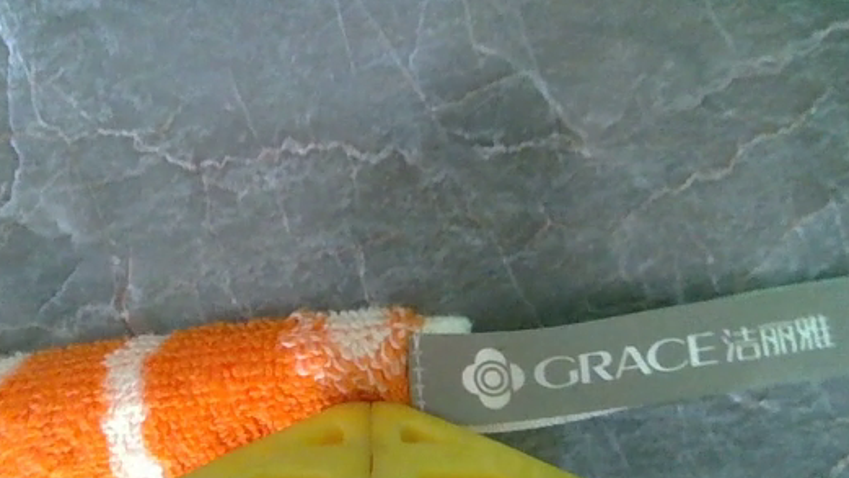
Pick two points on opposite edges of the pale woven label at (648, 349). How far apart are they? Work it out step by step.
Real span ≈ 1.2 cm
Edges: (644, 312), (656, 403)
Span in the image = √((656 − 644)² + (403 − 312)²) = 92 px
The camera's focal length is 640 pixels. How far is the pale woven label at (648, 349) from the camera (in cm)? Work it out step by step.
Distance from the camera = focal length × real span ÷ span in the image = 640 × 1.2 ÷ 92 = 8.3 cm
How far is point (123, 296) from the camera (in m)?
0.100
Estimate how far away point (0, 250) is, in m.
0.102
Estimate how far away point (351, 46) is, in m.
0.092
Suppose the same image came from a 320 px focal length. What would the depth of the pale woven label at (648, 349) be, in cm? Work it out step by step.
Distance from the camera = focal length × real span ÷ span in the image = 320 × 1.2 ÷ 92 = 4.2 cm
